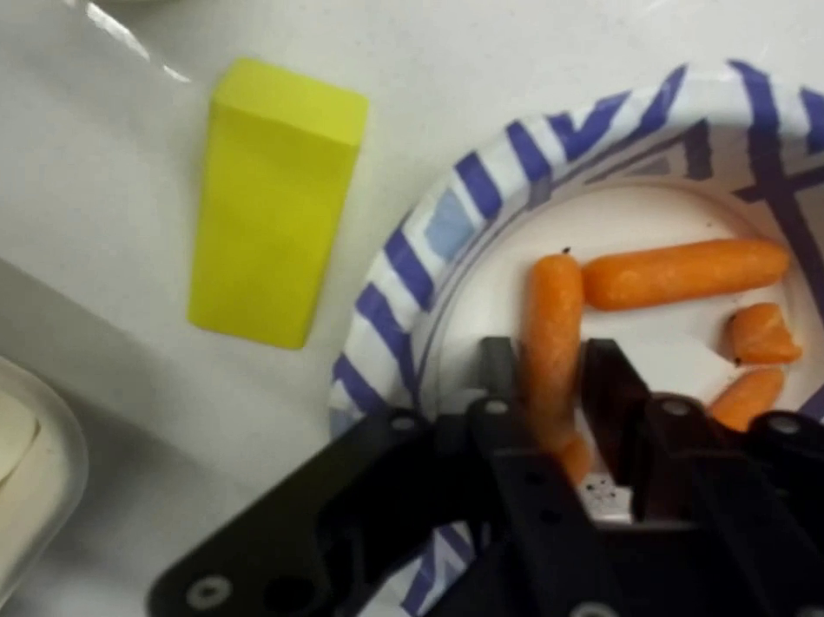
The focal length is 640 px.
Input: Edge to edge, how wide is the yellow block?
Output: about 30 millimeters
Input: How big is the yellow block along its longest side?
Output: about 63 millimeters
Input: Given the yellow block and the stub, return the one farther from the camera.
Output: the stub
